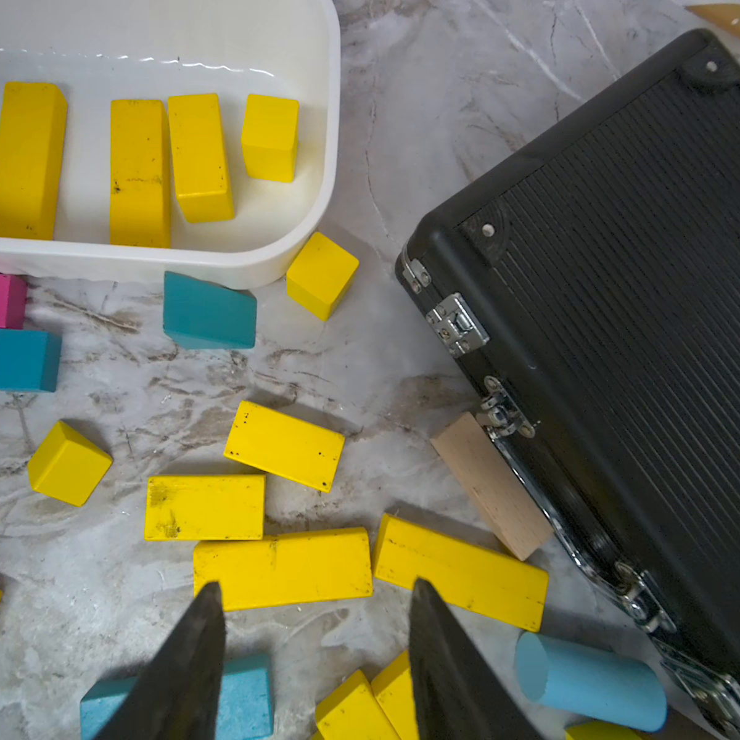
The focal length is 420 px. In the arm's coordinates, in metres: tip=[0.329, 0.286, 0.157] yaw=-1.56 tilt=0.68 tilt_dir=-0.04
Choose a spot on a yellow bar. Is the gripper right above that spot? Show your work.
Yellow bar: pixel (282, 568)
Spot straight below the gripper: (310, 524)
Error right in the image ≈ -0.014 m
Error up in the image ≈ -0.019 m
Image right, in the arm's axes = (cos(yaw), sin(yaw)) = (cos(-1.56), sin(-1.56)) = (0.011, -1.000)
Image up, in the arm's axes = (-sin(yaw), cos(yaw)) = (1.000, 0.011)
Move = error right * image right + error up * image up = -0.014 * (0.011, -1.000) + (-0.019) * (1.000, 0.011) = (-0.019, 0.014) m
Target = tip + move = (0.329, 0.286) + (-0.019, 0.014) = (0.310, 0.300) m
Distance to move = sqrt((-0.019)^2 + 0.014^2) = 0.024 m
Lined up (within 0.02 m)? 0.024 >= 0.02, so no
